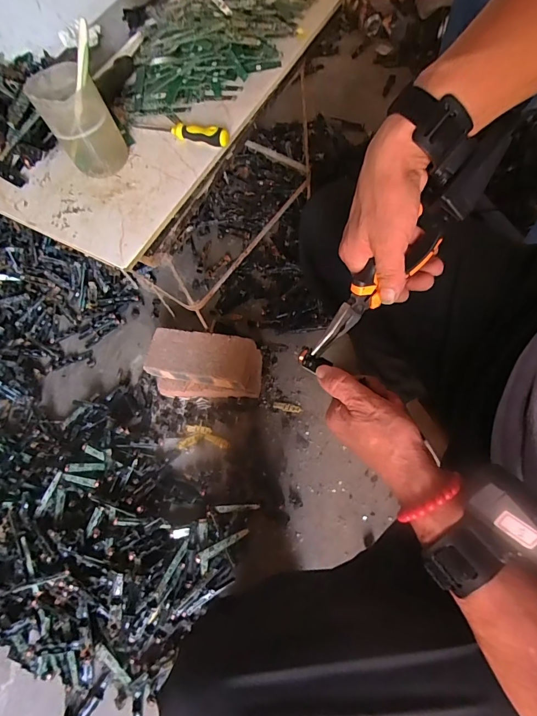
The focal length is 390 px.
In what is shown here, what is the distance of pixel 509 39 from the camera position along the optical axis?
0.250 m

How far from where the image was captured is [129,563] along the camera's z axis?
663 mm

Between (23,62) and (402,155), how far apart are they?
1.388 metres

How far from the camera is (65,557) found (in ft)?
2.147

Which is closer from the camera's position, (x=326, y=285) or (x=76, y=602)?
(x=326, y=285)

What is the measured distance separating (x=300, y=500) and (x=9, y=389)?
65.9cm

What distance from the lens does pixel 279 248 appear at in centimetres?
92.7

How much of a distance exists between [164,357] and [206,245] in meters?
0.349

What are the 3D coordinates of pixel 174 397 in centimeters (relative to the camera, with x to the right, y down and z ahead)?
(-20.3, 8.4, 83.0)

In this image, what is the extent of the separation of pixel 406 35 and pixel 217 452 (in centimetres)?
113.7

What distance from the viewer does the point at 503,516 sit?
9.35 inches

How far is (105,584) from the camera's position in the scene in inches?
25.97

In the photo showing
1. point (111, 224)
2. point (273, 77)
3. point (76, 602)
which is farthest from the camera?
point (76, 602)

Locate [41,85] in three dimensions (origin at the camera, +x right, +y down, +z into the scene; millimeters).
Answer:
(-266, -320, 452)

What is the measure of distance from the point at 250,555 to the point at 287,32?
32.70 inches

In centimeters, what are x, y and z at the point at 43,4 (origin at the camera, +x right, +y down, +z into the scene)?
(-62.1, -97.5, 106.3)

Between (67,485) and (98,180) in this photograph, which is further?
(67,485)

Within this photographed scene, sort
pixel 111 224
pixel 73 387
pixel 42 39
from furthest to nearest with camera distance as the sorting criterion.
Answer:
pixel 42 39 → pixel 73 387 → pixel 111 224

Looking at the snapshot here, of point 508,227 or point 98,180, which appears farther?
point 508,227

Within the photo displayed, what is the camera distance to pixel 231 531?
0.707 metres

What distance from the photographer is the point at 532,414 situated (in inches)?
11.57

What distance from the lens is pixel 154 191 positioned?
491 mm

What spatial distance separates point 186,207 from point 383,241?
0.290 metres
